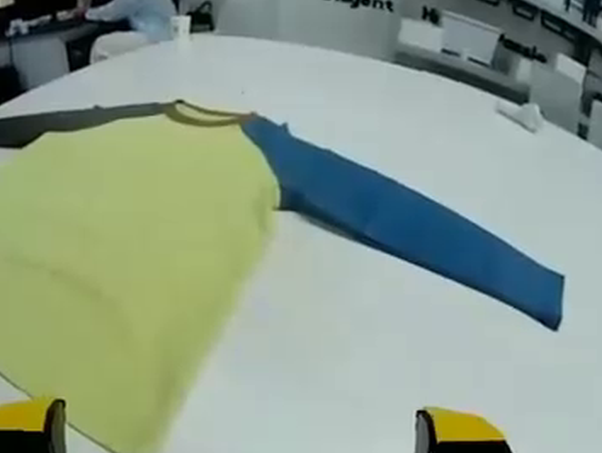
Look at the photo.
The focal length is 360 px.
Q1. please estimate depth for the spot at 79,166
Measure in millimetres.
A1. About 349mm.

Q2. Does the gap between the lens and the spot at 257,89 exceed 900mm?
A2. No.

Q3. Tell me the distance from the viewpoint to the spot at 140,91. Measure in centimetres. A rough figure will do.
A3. About 57cm.

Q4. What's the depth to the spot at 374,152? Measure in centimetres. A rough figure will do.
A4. About 46cm.

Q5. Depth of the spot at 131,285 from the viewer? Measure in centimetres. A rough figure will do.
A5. About 24cm.

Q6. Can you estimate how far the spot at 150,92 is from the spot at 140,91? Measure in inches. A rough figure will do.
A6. About 1in.

